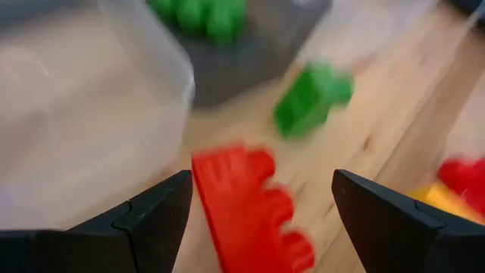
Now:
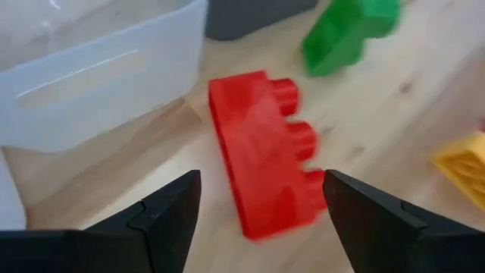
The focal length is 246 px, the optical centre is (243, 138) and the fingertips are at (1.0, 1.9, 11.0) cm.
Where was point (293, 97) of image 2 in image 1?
[268, 166]
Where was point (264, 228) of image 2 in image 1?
out of view
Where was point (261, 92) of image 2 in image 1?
[239, 164]
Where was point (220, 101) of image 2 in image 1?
[203, 173]
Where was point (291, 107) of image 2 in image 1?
[267, 174]
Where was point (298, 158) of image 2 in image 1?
[276, 223]
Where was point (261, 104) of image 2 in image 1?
[240, 175]
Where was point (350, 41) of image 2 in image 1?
[315, 114]
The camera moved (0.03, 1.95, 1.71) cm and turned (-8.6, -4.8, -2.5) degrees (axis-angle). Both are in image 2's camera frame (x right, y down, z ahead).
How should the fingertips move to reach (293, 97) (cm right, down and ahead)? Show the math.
In image 1: (268, 166)
Lens distortion: small
With the camera's turn undone = (268, 166) rotated by (8.6, 4.8, 2.5) degrees = (288, 131)
Shift in y = 131 − 97 = 34 px
Pixels from centre = 131 − 138 = -7 px
Depth = (focal length × move down − pixels from centre × move ahead) ÷ shift = (246 × 1.95 − (-7) × 1.71) ÷ 34 = (479.7 − (-11.97)) ÷ 34 = 491.67 ÷ 34 = 14.5 cm
Right of the camera = (x − centre x) × depth ÷ focal length = (293 − 243) × 14.5 ÷ 246 = 2.9 cm
Down from the camera = (y − centre y) × depth ÷ focal length = (97 − 138) × 14.5 ÷ 246 = -2.4 cm
From the fingertips = (right, down, depth) − fingertips = (2.9, -2.4, 14.5) − (1.0, 1.9, 11.0) = (1.9, -4.3, 3.5) cm
If I closed now, would that point be between the fingertips? no
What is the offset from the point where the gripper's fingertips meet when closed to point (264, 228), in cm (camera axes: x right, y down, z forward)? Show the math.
In image 1: out of view, so can't triangulate
Estimated depth ≈ 12.4 cm
Right of the camera = (x − centre x) × depth ÷ focal length = (264 − 243) × 12.4 ÷ 246 = 1.1 cm
Down from the camera = (y − centre y) × depth ÷ focal length = (228 − 138) × 12.4 ÷ 246 = 4.5 cm
From the fingertips = (right, down, depth) − fingertips = (1.1, 4.5, 12.4) − (1.0, 1.9, 11.0) = (0.1, 2.6, 1.4) cm
If I closed now, would that point be between the fingertips? no
